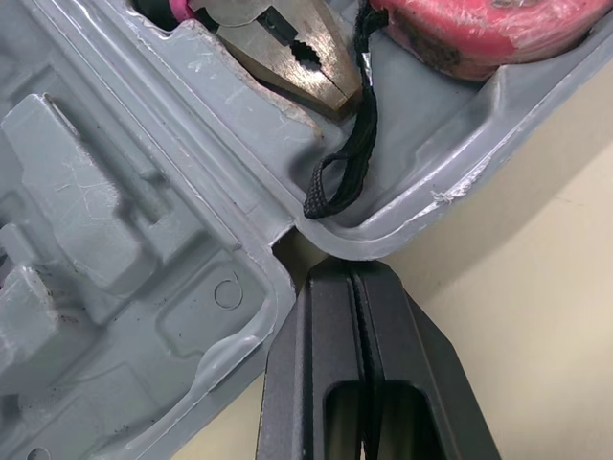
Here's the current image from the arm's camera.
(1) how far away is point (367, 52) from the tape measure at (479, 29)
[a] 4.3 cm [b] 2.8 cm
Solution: b
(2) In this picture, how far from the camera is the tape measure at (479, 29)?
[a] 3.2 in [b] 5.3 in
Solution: a
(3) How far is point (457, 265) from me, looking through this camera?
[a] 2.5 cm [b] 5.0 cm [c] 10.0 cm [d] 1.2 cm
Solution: c
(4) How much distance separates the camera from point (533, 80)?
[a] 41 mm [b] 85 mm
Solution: b
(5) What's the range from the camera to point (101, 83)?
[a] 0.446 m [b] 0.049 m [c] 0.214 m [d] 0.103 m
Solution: d
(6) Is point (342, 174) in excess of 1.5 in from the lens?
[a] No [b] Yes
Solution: b
